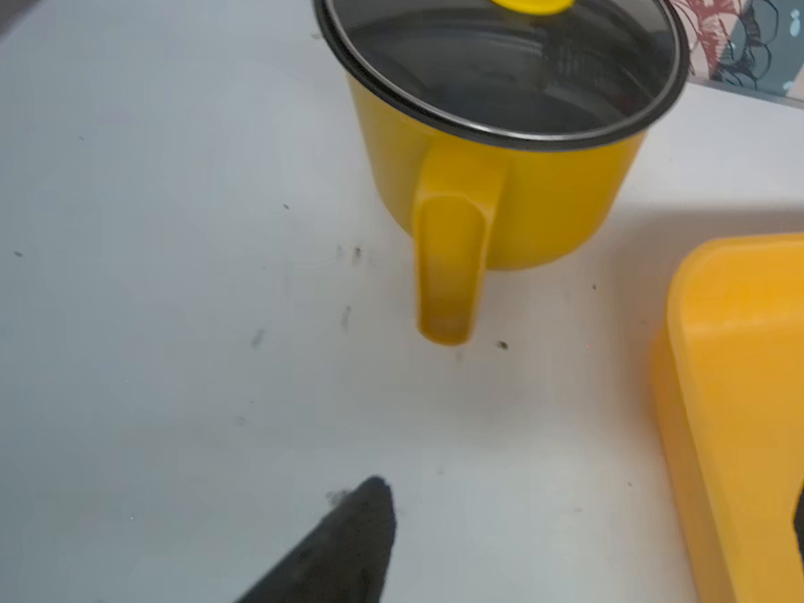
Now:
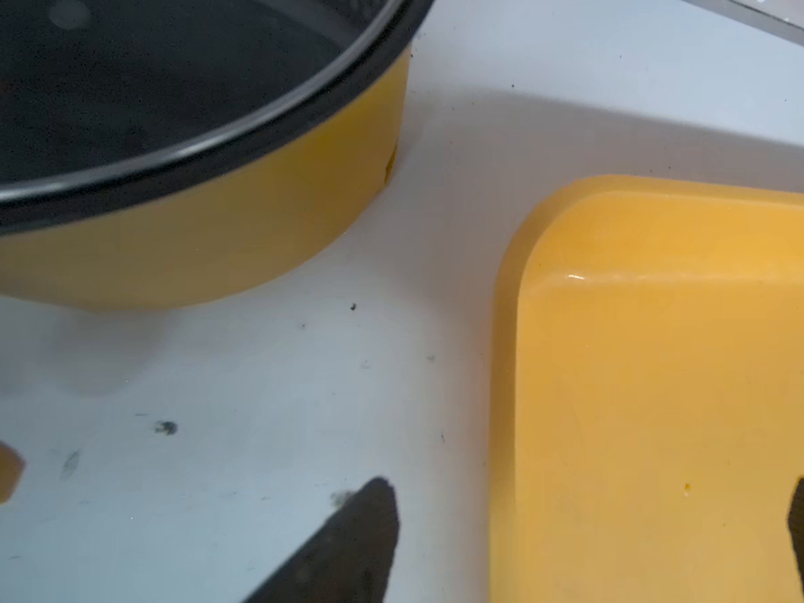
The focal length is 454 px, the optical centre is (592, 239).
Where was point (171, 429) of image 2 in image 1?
[505, 346]
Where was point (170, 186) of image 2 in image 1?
[614, 139]
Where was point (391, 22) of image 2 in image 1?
[673, 84]
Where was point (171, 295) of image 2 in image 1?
[529, 248]
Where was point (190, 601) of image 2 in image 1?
[522, 449]
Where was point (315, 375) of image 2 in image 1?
[577, 325]
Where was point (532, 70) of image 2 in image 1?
[682, 150]
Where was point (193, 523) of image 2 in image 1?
[520, 403]
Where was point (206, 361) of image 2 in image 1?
[519, 310]
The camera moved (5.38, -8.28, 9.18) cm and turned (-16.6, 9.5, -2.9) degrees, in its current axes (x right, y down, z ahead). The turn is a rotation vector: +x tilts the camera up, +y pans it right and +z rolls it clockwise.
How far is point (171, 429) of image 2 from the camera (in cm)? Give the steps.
Same point in image 1: (505, 346)
Lens distortion: small, but non-square pixels can throw off triangulation
Depth by eye ≈ 15.7 cm
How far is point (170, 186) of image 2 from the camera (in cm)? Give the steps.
Same point in image 1: (614, 139)
Lens distortion: small
Corrected for the turn = (614, 139) rotated by (16.6, -9.5, 2.9) degrees = (545, -15)
Parallax in x = 545 - 170 = 375 px
Pixels from centre = 545 - 592 = -47 px
Depth = (focal length × move right - pixels from centre × move ahead) / parallax = (454 × 5.38 - (-47) × 9.18) / 375 = (2442.52 - (-431.46)) / 375 = 2873.98 / 375 = 7.7 cm
